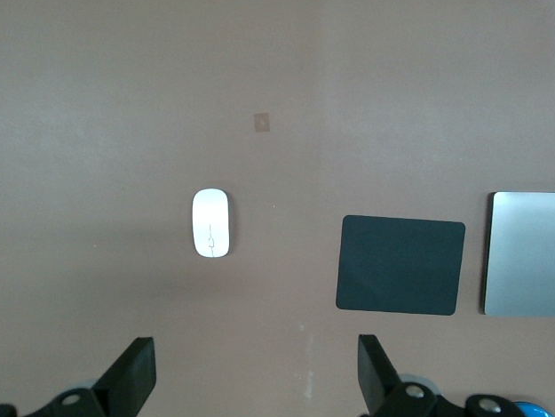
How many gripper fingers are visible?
There are two gripper fingers visible.
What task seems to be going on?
Possibly moving the mouse to the pad
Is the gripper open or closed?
Open
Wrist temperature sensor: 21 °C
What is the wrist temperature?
21 °C
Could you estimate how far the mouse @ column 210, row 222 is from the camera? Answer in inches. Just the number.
22.0
